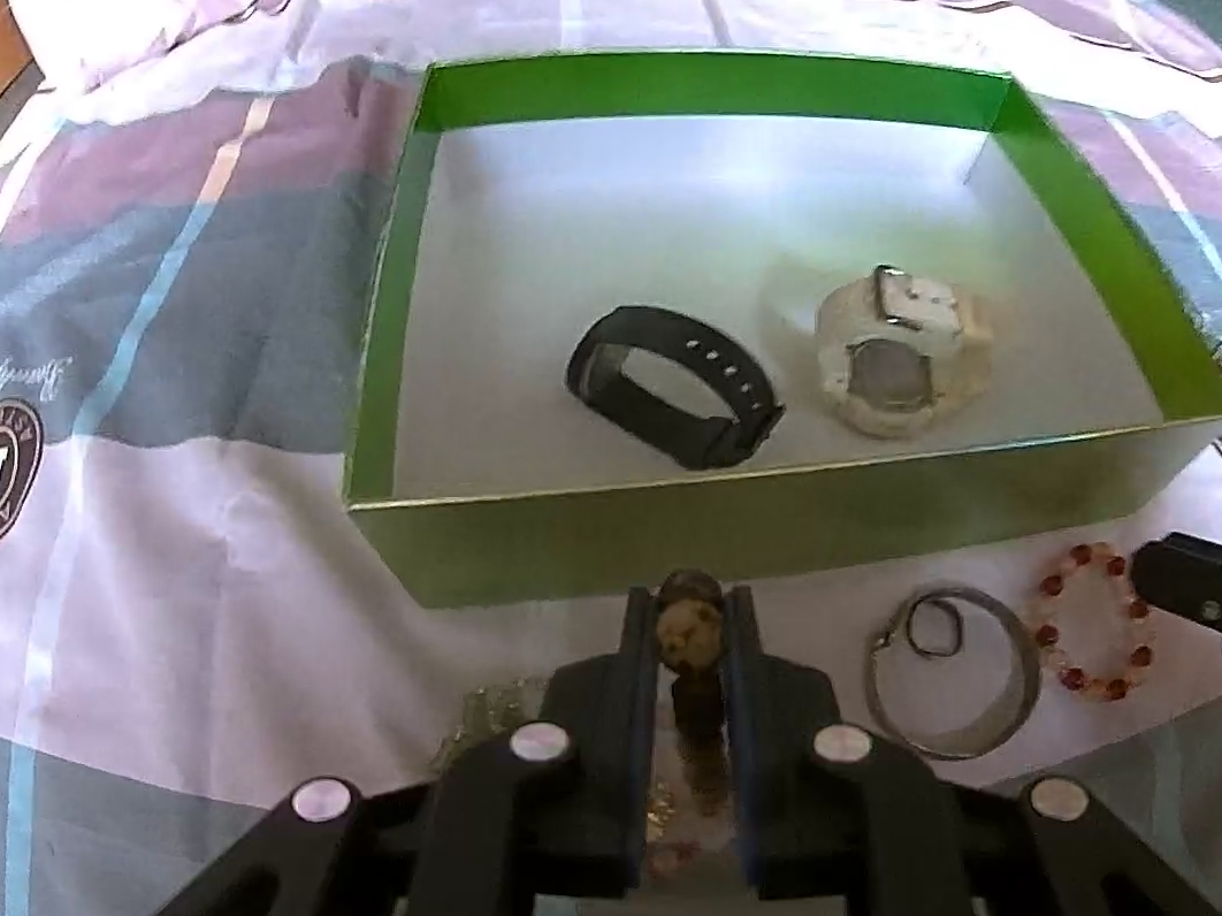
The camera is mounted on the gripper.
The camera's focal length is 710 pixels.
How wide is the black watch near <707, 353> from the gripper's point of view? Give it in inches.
Around 2.6in, I'd say.
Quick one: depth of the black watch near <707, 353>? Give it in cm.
20.7cm, roughly.
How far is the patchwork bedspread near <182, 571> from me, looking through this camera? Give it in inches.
I'd estimate 7.9in.
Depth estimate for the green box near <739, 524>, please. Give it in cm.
18.3cm.
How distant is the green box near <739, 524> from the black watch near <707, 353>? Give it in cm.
Around 5.3cm, point to point.
